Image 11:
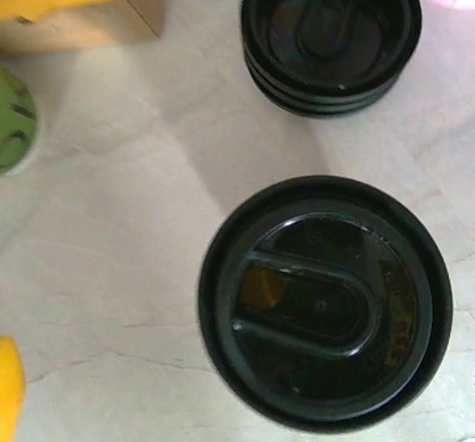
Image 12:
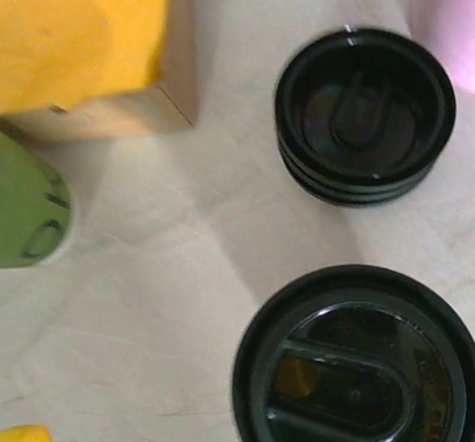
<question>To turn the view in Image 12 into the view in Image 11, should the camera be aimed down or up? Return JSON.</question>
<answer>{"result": "down"}</answer>
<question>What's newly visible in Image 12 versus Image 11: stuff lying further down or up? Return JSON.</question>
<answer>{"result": "up"}</answer>
